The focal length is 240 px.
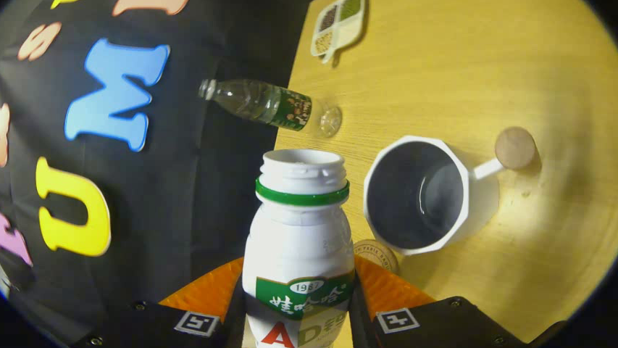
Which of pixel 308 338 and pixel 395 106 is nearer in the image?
pixel 308 338

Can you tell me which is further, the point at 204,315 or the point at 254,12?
the point at 254,12

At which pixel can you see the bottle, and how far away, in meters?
(300, 241), 0.094 meters

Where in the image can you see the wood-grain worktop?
(482, 38)

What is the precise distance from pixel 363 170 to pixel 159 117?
1.835 ft

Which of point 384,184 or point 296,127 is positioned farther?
point 296,127

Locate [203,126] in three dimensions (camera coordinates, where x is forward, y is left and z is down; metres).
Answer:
(0.600, 0.290, -0.149)

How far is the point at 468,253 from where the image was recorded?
16.2cm

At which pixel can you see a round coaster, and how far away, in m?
[377,254], 0.243 m

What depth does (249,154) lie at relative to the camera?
2.172 feet

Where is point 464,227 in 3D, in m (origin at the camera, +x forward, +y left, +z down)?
(0.106, -0.084, 0.034)

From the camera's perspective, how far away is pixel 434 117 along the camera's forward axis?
0.754 feet

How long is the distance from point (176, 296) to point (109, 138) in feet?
2.15

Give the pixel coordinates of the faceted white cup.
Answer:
[421,194]

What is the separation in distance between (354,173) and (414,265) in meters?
0.17

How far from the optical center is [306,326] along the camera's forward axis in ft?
0.32

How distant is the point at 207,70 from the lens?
0.58 m

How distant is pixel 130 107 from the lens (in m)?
0.50

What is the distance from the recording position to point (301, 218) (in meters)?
0.09

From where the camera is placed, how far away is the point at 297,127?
324 mm

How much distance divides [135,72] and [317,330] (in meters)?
0.77
